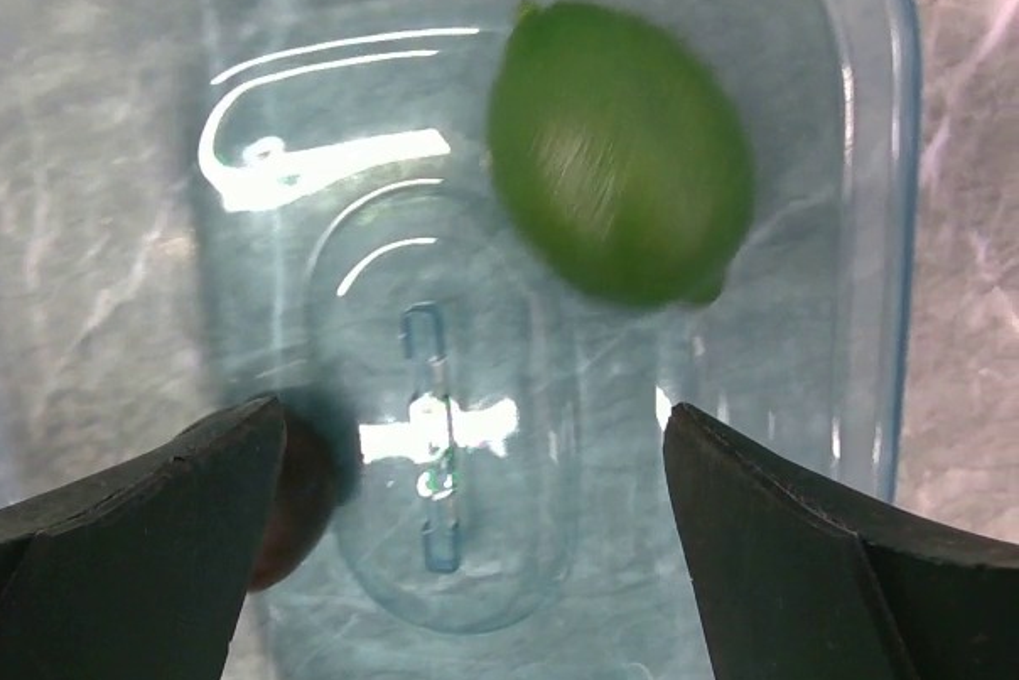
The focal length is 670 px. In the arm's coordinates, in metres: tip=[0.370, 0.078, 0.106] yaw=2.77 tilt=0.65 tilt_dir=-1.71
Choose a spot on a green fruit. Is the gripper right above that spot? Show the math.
Green fruit: pixel (623, 157)
Going straight down, the gripper lands at: (525, 324)
Error right in the image ≈ 0.033 m
Error up in the image ≈ 0.057 m
Image right, in the arm's axes = (cos(yaw), sin(yaw)) = (cos(2.77), sin(2.77)) = (-0.932, 0.363)
Image up, in the arm's axes = (-sin(yaw), cos(yaw)) = (-0.363, -0.932)
Move = error right × image right + error up × image up = 0.033 × (-0.932, 0.363) + 0.057 × (-0.363, -0.932) = (-0.051, -0.041) m
New position = tip + move = (0.370, 0.078) + (-0.051, -0.041) = (0.319, 0.037) m
Distance to move = √((-0.051)² + (-0.041)²) = 0.065 m
Lined up (within 0.02 m)? 0.065 ≥ 0.02, so no
